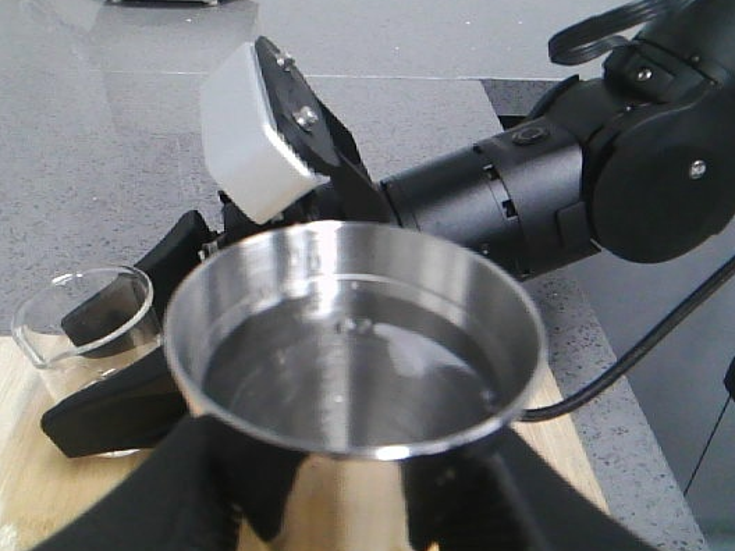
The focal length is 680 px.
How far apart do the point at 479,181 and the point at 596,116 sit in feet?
0.17

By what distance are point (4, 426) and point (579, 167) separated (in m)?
0.25

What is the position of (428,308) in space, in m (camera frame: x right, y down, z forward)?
(0.010, 0.005, 0.110)

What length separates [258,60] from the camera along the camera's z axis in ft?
0.68

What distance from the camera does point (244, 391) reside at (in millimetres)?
105

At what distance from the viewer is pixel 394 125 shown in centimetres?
58.5

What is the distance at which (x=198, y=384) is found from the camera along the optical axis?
9.5 centimetres

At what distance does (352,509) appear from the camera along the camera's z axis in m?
0.08

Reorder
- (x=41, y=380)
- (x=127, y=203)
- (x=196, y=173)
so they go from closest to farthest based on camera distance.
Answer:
1. (x=41, y=380)
2. (x=127, y=203)
3. (x=196, y=173)

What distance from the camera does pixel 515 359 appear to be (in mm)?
95

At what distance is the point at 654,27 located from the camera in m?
0.25

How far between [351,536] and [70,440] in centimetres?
19.4

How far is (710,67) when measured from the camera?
236mm

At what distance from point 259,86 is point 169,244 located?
0.10 metres

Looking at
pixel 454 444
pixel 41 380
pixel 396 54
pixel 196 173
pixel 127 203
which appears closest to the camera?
pixel 454 444

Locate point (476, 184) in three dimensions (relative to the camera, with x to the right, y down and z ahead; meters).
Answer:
(0.040, -0.033, 0.248)

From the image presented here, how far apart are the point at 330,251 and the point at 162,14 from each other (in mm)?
816

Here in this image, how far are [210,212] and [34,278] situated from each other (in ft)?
0.39

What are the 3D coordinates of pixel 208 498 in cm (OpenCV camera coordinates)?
(-1.9, 2.7, 8.4)

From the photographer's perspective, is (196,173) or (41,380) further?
(196,173)

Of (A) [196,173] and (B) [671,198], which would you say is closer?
(B) [671,198]

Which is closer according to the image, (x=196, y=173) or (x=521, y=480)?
(x=521, y=480)

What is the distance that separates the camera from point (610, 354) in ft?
1.19
